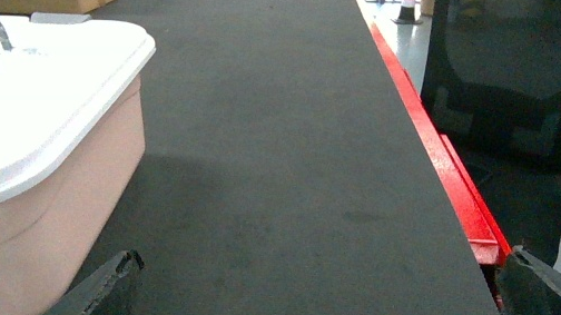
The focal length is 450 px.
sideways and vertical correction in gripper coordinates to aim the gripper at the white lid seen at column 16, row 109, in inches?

7.7 inches to the left and 2.1 inches down

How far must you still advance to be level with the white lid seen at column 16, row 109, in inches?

8.3 inches

